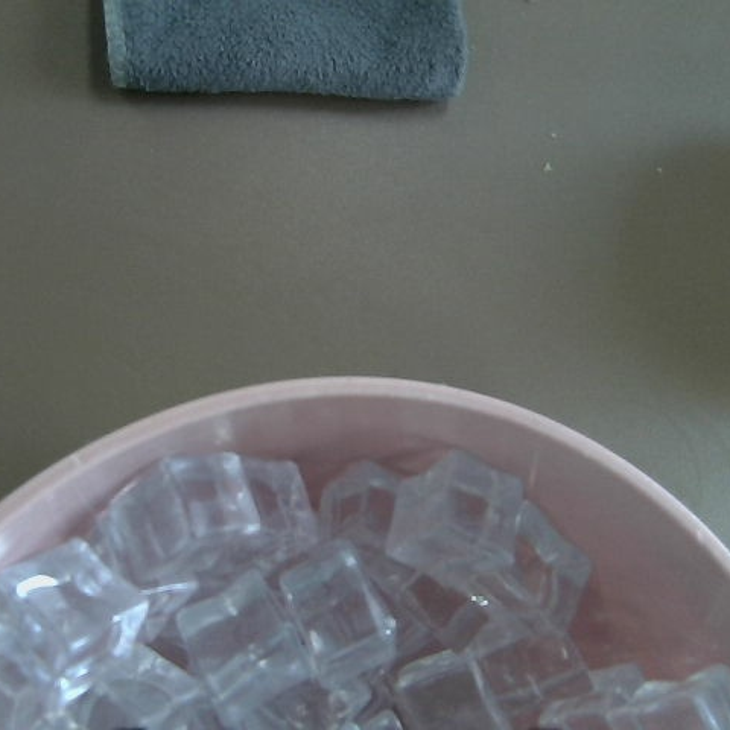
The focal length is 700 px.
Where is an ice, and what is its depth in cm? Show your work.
Position in the image: (349, 627)
Edge pixels: (311, 557), (366, 669)
Apparent span = √((366 − 311)² + (669 − 557)²) = 125 px
Physical span ≈ 3.1 cm
Distance from the camera = focal length × physical span ÷ apparent span = 700 × 3.1 ÷ 125 = 17.4 cm
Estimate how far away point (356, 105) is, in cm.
25.1
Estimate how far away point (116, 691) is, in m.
0.154
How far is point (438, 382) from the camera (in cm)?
24.1
